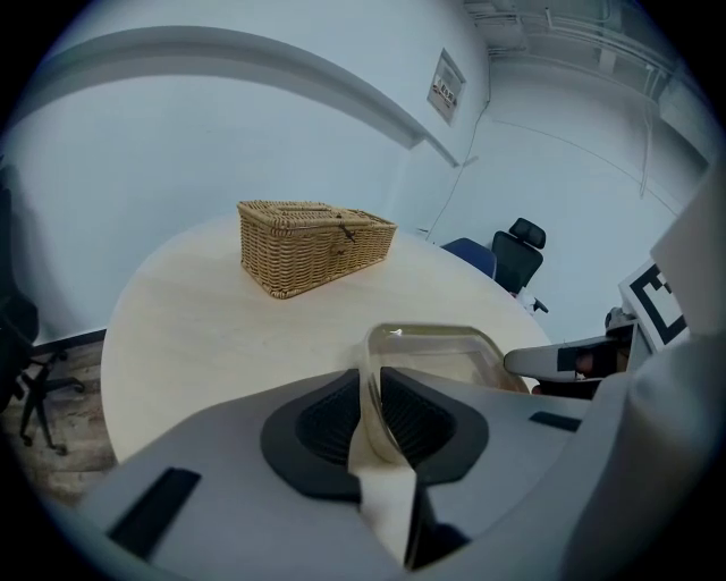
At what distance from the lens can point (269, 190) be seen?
0.753m

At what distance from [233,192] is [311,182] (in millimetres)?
423

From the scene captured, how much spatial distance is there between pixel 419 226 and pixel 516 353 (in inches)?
64.83

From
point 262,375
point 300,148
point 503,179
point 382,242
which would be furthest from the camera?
point 503,179

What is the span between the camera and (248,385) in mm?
111

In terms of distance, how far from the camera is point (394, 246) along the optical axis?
539 mm

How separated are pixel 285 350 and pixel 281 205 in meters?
0.193

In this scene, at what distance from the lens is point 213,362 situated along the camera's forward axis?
0.369 ft

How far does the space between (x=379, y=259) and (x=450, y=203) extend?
5.274 feet

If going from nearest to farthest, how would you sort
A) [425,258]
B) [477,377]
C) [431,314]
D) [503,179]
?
[477,377] → [431,314] → [425,258] → [503,179]

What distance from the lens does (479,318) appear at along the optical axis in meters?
0.281

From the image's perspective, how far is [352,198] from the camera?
3.598 ft

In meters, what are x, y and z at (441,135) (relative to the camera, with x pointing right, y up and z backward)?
(0.608, 1.210, -1.031)

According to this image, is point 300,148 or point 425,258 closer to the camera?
point 425,258

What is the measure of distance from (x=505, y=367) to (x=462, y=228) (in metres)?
1.728

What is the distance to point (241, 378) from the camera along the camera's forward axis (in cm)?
11.3

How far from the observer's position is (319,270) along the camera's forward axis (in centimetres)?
23.5

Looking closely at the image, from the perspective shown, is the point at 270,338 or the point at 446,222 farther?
the point at 446,222

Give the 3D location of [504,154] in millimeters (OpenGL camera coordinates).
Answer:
(1307, 1250, -1101)

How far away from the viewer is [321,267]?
23.5cm

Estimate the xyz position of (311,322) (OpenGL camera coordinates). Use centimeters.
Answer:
(-6.1, -4.1, -18.8)

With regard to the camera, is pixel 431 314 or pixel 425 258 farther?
pixel 425 258

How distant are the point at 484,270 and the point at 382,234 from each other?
34.00 inches
